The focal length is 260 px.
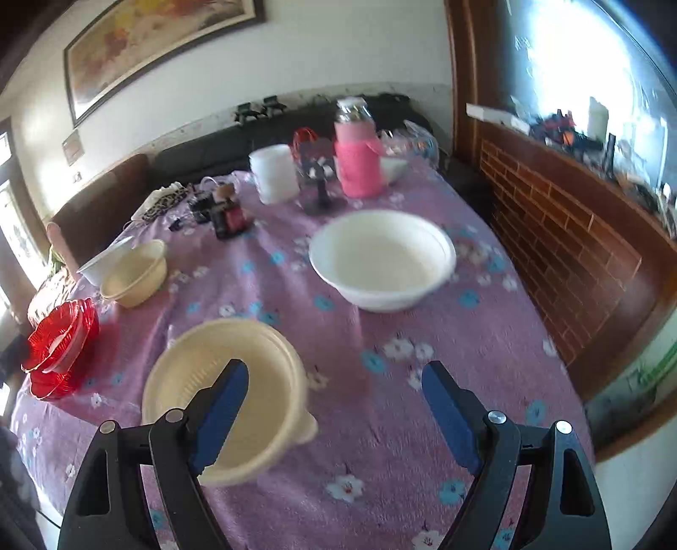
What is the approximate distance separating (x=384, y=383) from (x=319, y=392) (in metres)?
0.057

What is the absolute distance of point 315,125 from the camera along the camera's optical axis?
49.74 inches

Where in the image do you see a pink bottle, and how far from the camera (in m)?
(358, 159), 0.403 m

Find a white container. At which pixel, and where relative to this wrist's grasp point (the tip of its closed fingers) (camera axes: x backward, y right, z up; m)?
(275,174), offset (-0.324, -0.114, 0.262)

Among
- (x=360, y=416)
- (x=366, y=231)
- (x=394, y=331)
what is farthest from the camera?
(x=366, y=231)

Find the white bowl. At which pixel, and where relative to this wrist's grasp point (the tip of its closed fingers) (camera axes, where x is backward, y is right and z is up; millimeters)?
(383,260), offset (-188, 60, 75)

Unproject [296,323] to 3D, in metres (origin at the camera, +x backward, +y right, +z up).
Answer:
(-0.272, -0.040, -0.034)

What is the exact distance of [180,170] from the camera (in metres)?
1.358

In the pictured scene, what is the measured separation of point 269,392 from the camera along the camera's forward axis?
0.218m

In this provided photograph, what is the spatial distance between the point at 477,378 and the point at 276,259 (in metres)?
0.289

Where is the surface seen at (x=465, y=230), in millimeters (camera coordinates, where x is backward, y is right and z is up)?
(-329, 186, 88)

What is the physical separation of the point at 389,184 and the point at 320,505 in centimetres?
52.5

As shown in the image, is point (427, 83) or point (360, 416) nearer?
point (360, 416)

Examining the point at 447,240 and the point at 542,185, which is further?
the point at 542,185

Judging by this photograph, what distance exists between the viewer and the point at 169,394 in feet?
0.620

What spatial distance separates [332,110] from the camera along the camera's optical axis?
1.238m

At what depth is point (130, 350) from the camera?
265mm

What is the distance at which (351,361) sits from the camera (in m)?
0.234

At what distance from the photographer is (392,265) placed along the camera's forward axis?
1.027 ft

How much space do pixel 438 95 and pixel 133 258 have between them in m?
1.903
